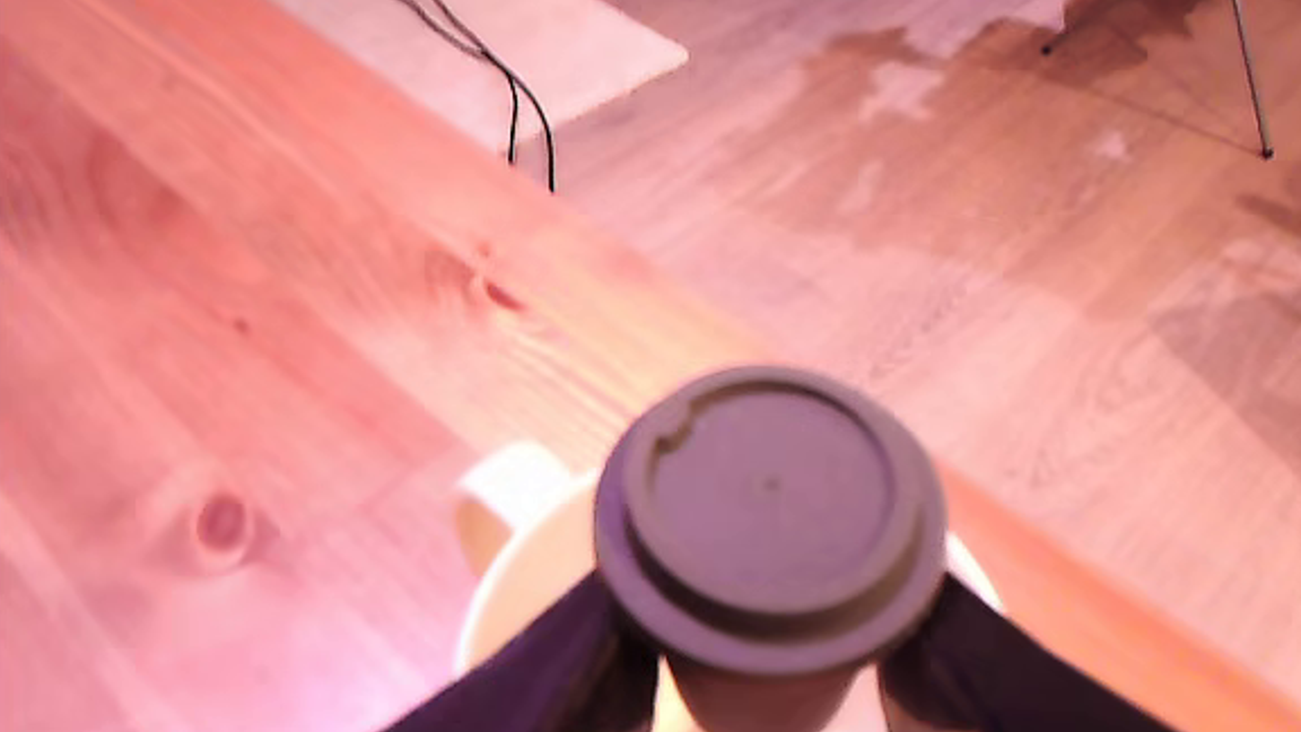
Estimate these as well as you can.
The horizontal direction the coffee cup must move in the image to reach the coffee capsule is right.
In distance from the camera, the coffee capsule compared with the coffee cup is closer.
